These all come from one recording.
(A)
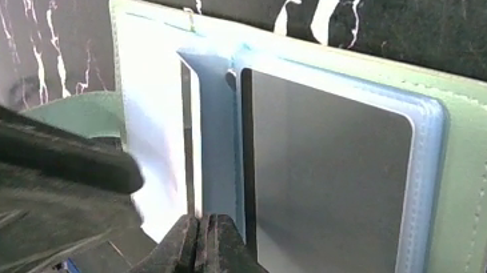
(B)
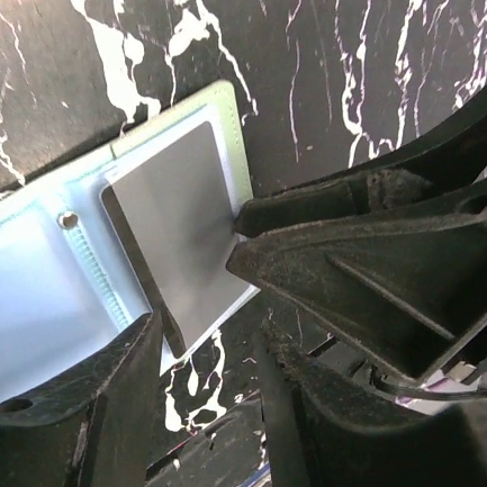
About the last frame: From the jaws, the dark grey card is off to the left as seen in the photo.
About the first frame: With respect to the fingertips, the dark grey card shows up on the right side of the frame.
